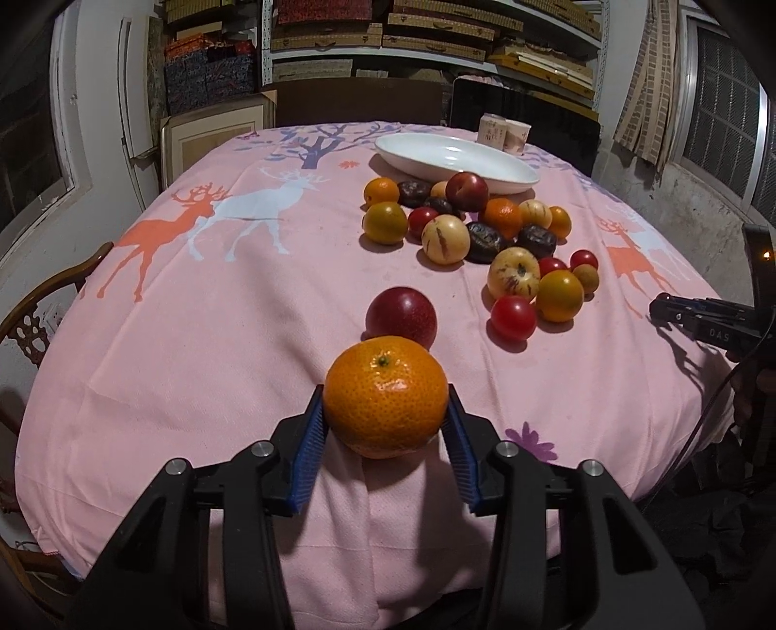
**Set the gripper width for the orange seen at (383, 390): how wide is it?**
4.3 centimeters.

**how far away is the orange seen at (383, 390) from the camera in this shot**
9.2 centimeters.

**Give me the direct distance from the orange seen at (383, 390) to the white plate seen at (416, 151).**
47.8 centimeters.

